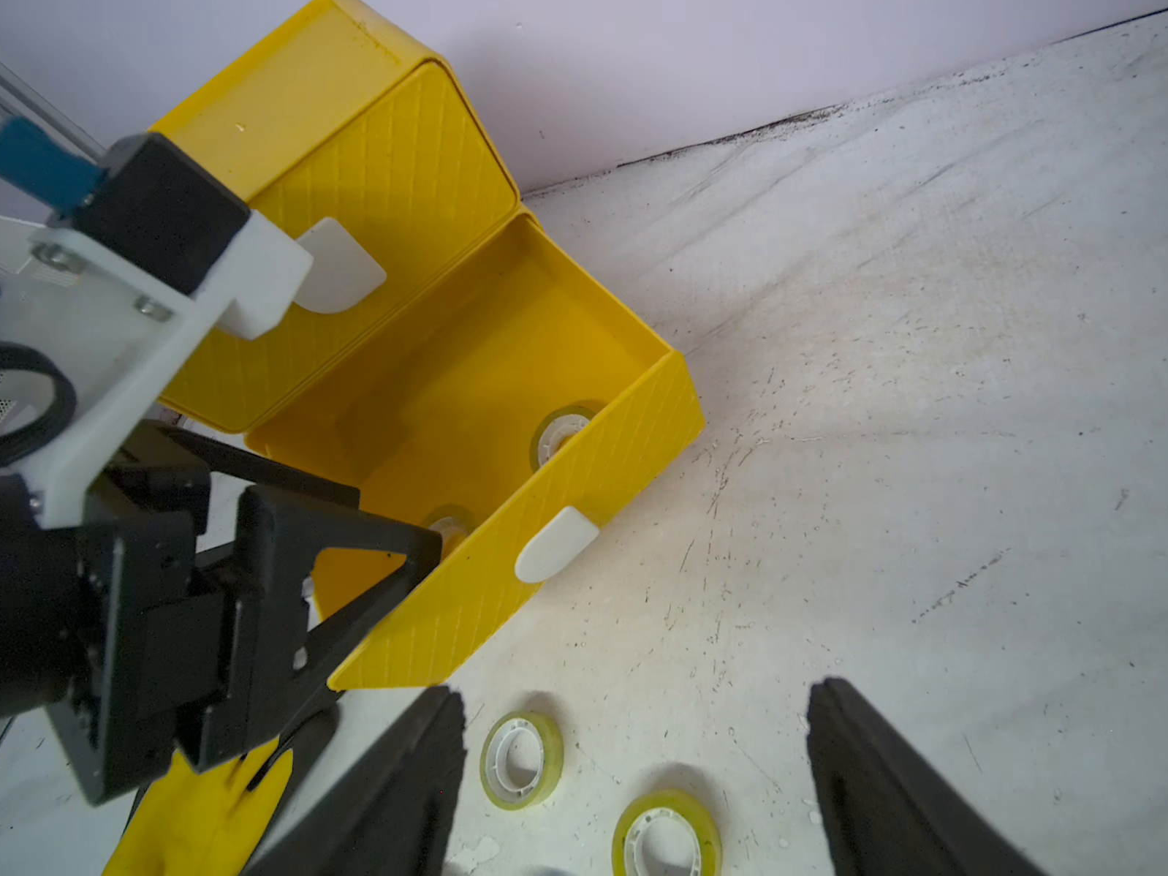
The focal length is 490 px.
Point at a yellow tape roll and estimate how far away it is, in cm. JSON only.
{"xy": [514, 792], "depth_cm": 26.2}
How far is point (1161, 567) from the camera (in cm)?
22.6
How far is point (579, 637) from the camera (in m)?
0.30
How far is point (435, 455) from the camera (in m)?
0.30
